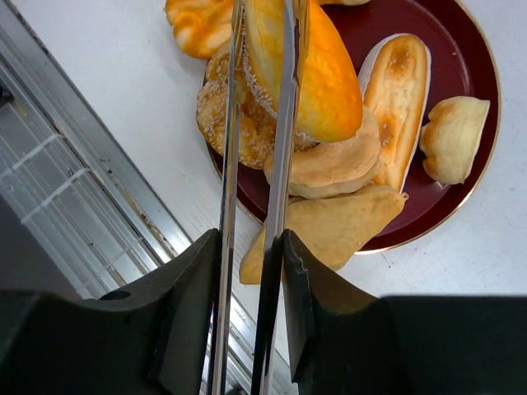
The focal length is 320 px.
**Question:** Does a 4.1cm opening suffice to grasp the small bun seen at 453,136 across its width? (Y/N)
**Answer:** N

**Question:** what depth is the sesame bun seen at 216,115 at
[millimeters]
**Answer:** 265mm, roughly.

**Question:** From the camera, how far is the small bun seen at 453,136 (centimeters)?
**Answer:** Close to 27.8cm.

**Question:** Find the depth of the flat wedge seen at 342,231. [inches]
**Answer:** Approximately 10.8in.

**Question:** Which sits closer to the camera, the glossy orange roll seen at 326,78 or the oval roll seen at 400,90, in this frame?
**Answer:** The glossy orange roll, by the look of it.

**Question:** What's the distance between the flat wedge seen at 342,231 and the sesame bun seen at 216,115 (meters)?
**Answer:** It comes to 0.143m.

